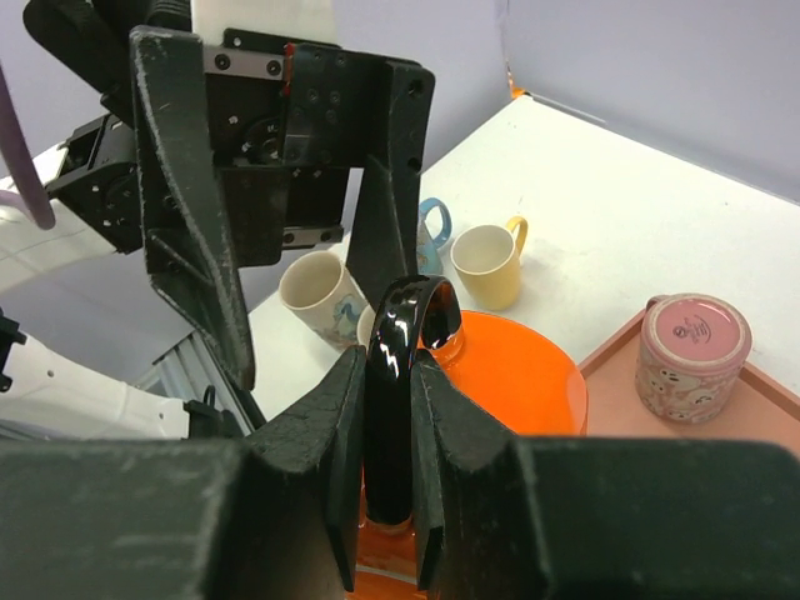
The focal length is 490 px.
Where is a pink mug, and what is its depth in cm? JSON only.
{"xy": [695, 346], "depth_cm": 42.7}
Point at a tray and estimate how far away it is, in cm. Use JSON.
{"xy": [763, 411], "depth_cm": 48.3}
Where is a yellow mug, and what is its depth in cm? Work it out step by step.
Location: (484, 255)
Edges: (481, 305), (490, 225)
Size in the image = √((490 - 481)² + (305 - 225)²) = 81 px
Actual size ≈ 10.4 cm
Depth = focal length × actual size / size in the image = 490 × 10.4 / 81 = 62.9 cm
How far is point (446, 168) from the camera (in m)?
0.873
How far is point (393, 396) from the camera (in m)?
0.126
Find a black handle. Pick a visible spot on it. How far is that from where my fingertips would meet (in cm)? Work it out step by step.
Where the fingertips would meet: at (387, 360), depth ≈ 14.9 cm
Black handle: at (418, 305), depth ≈ 13.6 cm
Forward = object depth - fingertip depth = 13.6 - 14.9 = -1.3 cm
Right of the fingertips ≈ 0.9 cm
Down from the fingertips ≈ -1.7 cm
Straight-line distance = √(forward² + right² + down²) = √((-1.3)² + 0.9² + (-1.7)²) = 2.3 cm
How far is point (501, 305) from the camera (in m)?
0.659
